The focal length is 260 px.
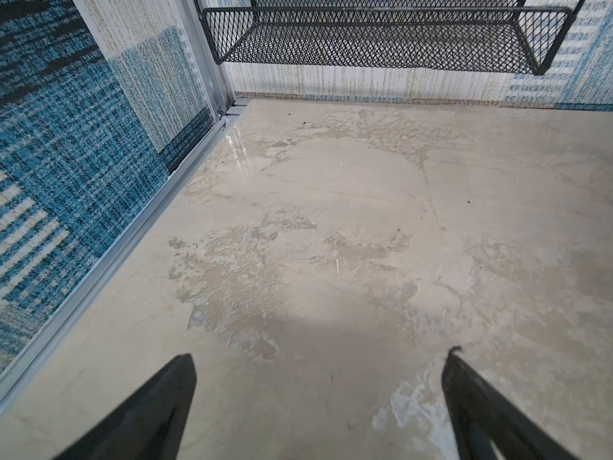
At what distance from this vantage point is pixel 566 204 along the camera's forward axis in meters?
0.220

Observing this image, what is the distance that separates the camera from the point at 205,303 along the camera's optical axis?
0.654ft

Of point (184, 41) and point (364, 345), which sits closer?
point (364, 345)

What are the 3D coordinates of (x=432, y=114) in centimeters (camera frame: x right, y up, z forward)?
(16.7, 14.3, 32.8)

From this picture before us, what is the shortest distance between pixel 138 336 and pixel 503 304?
0.256 meters

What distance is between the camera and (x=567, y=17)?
17.8 cm

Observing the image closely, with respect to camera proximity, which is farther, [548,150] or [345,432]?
[548,150]

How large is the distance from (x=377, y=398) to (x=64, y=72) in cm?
36.4

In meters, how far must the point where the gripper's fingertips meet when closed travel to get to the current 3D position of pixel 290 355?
0.080

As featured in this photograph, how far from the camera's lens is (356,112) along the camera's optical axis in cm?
35.1

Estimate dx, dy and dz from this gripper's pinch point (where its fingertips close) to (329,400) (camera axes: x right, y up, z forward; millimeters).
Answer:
(11, -45, 56)

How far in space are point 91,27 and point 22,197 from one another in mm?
168

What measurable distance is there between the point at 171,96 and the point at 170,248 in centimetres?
24.0

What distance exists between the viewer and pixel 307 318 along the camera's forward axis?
0.600 ft

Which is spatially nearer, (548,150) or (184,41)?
(548,150)

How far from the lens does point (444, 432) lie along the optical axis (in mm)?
137

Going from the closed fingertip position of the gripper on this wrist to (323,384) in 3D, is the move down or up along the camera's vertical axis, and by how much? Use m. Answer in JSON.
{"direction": "down", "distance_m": 0.039}

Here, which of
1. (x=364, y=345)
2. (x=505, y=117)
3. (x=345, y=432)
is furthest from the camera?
(x=505, y=117)

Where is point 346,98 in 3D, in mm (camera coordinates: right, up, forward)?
(63, 193, 395)

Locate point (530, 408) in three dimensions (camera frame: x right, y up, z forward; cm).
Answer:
(12.2, -9.1, 13.8)

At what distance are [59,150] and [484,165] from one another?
422 mm

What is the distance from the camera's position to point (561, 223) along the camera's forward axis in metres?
0.207

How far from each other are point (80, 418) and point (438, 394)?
0.212 meters

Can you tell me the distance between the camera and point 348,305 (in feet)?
0.609

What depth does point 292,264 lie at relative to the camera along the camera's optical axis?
212mm

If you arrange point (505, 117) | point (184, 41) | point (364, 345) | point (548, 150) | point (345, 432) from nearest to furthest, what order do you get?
point (345, 432) < point (364, 345) < point (548, 150) < point (505, 117) < point (184, 41)

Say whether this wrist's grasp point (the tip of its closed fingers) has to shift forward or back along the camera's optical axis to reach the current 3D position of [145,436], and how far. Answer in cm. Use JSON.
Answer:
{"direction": "back", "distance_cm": 2.2}
